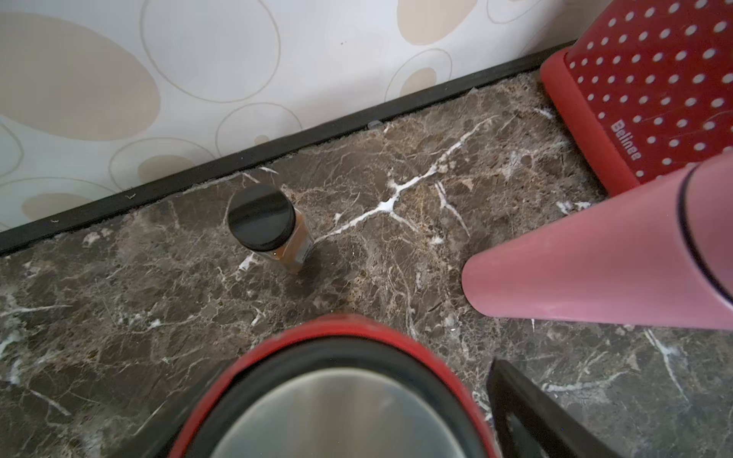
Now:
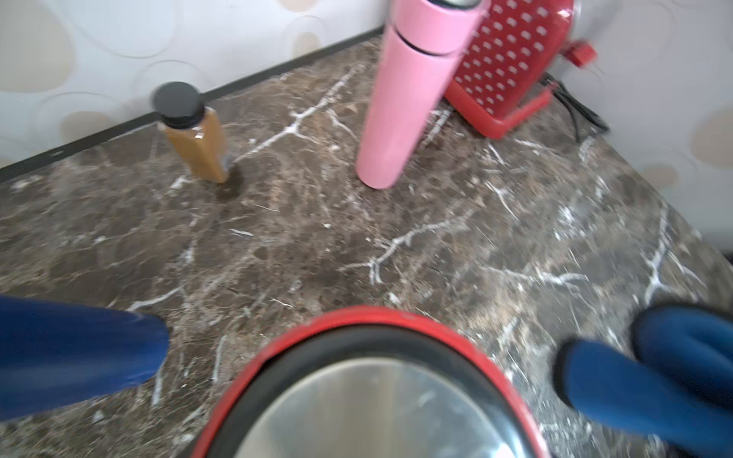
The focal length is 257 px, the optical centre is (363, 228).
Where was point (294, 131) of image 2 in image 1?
[390, 209]
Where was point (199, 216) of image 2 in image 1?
[263, 314]
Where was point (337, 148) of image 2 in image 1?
[440, 242]
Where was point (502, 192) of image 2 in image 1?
[669, 353]
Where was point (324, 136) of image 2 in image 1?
[426, 222]
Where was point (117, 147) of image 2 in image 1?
[189, 204]
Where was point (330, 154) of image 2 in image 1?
[430, 249]
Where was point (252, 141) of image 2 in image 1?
[337, 217]
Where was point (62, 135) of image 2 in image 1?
[140, 177]
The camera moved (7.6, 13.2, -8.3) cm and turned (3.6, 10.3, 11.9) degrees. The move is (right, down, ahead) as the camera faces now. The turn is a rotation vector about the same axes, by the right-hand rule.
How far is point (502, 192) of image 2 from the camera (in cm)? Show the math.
Same point in image 1: (669, 353)
Lens distortion: small, but non-square pixels can throw off triangulation
Depth by eye ≈ 40.9 cm
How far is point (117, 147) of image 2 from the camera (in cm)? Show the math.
Same point in image 1: (189, 204)
Lens distortion: small
With the camera's turn undone = (189, 204) rotated by (-3.6, -10.3, -11.9) degrees = (112, 265)
Parallax in y = 265 - 147 = 118 px
Pixels from centre = 265 - 228 = 37 px
Depth = (focal length · move down - pixels from centre · move ahead) / parallax = (257 · 13.2 - 37 · (-8.3)) / 118 = (3392.4 - (-307.1)) / 118 = 3699.5 / 118 = 31.4 cm
